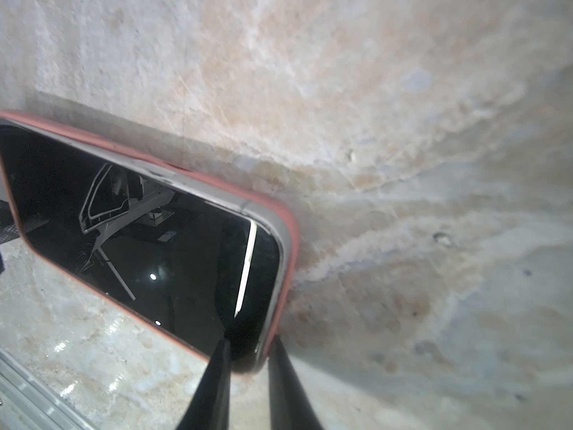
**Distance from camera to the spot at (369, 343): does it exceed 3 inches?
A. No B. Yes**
B

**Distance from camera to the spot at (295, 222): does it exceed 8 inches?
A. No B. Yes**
A

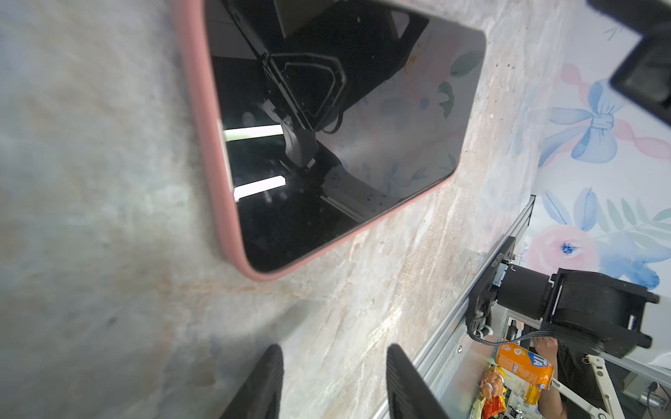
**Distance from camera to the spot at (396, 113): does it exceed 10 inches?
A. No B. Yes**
A

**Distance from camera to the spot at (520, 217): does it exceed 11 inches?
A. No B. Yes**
B

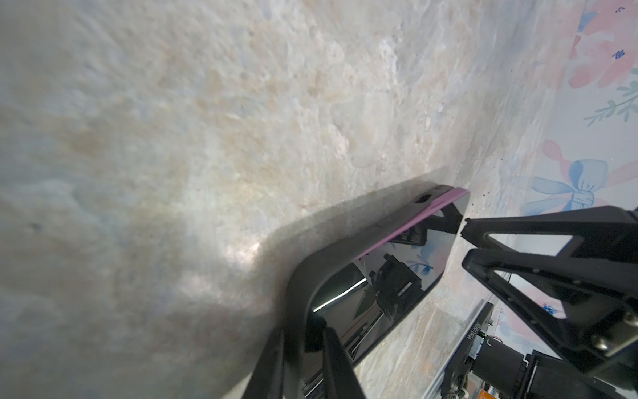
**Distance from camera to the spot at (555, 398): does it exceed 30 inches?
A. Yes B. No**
B

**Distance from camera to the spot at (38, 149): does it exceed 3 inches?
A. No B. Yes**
A

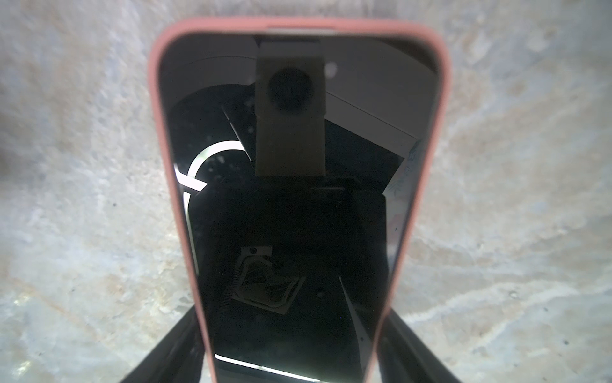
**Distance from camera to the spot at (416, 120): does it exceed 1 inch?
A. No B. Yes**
B

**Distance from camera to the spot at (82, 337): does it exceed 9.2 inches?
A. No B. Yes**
A

